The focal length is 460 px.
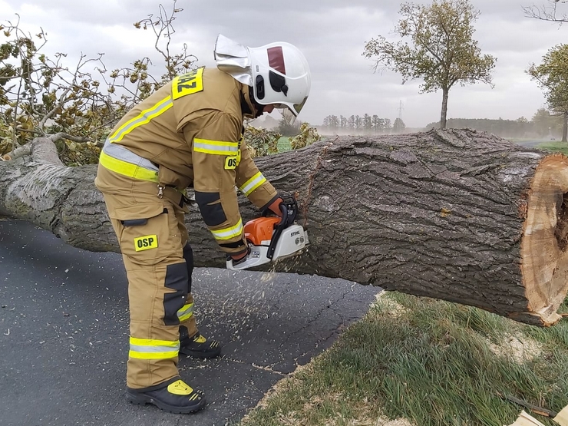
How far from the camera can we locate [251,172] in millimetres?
2603

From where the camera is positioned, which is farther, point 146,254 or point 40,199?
point 40,199

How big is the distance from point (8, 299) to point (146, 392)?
69.8 inches

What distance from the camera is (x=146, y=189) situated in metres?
2.33

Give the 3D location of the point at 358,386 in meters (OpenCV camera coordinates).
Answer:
(0.41, 0.96, 2.53)

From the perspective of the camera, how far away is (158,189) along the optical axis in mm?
2375

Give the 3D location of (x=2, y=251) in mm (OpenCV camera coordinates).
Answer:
(-2625, 358, 4167)

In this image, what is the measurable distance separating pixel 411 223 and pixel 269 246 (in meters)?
0.74

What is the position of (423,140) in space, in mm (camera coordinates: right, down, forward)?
(750, -389, 2486)

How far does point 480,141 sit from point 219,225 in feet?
4.62

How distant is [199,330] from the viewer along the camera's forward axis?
3317 mm

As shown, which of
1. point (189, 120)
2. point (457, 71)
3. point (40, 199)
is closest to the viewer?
point (189, 120)

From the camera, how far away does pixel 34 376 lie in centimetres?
261

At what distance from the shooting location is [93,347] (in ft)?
9.70

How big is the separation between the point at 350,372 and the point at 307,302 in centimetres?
123

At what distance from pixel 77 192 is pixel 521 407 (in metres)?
3.17

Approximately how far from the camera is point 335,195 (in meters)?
2.53

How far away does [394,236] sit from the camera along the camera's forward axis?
236 centimetres

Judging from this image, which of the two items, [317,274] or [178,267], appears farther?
[317,274]

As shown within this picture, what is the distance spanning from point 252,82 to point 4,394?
2.15 m

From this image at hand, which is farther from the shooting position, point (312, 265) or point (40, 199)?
point (40, 199)

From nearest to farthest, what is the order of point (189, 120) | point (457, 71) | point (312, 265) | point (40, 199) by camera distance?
point (189, 120) → point (312, 265) → point (40, 199) → point (457, 71)

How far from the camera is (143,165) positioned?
231 centimetres
